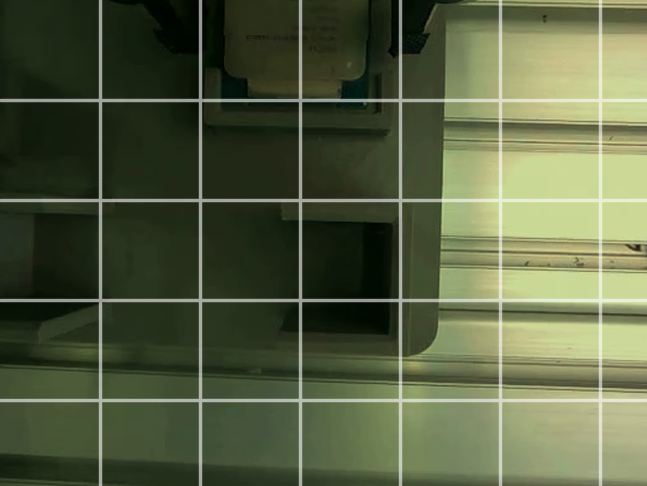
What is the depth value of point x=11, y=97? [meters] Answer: ~0.163 meters
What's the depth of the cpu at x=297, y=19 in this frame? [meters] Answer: ~0.147 meters
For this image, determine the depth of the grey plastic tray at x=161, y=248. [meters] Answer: ~0.164 meters
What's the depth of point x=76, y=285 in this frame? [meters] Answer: ~0.165 meters
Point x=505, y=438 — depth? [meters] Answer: ~0.168 meters
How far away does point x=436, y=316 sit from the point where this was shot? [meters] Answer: ~0.163 meters
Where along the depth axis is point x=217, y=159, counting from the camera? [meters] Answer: ~0.163 meters
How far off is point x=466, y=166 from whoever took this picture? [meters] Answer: ~0.167 meters
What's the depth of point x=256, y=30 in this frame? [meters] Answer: ~0.147 meters
